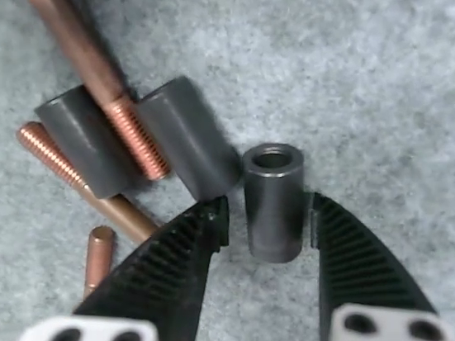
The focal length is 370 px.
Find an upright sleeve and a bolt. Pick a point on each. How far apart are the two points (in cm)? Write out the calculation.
Upright sleeve: pixel (273, 186), depth: about 11.1 cm
Bolt: pixel (69, 28), depth: about 10.3 cm
Gap across the image: about 7.2 cm
Depth gap = 11.1 - 10.3 = 0.8 cm
Straight-line distance = sqrt(gap across the image^2 + depth gap^2) = sqrt(7.2^2 + 0.8^2) = 7.2 cm
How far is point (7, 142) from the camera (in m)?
0.143
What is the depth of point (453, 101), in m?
0.101
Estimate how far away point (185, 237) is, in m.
0.109
